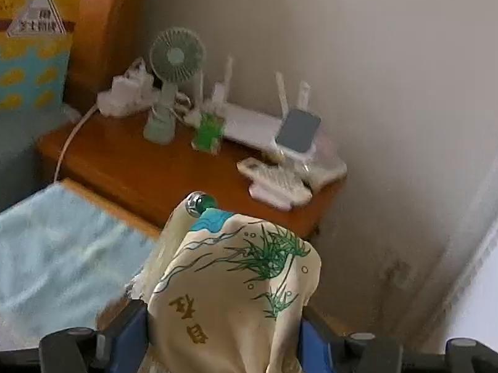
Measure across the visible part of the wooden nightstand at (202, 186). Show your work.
Actual size ≈ 45.3 cm
Edge pixels: (73, 140), (316, 228)
Apparent size = √((316 - 73)² + (228 - 140)²) = 258 px
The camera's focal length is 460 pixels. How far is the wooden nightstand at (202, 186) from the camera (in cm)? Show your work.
Depth = focal length × actual size / apparent size = 460 × 45.3 / 258 = 80.8 cm
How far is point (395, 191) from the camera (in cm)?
92.6
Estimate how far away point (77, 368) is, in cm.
7.9
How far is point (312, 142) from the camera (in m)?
0.747
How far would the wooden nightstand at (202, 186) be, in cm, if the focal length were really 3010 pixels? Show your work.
Depth = focal length × actual size / apparent size = 3010 × 45.3 / 258 = 528.5 cm
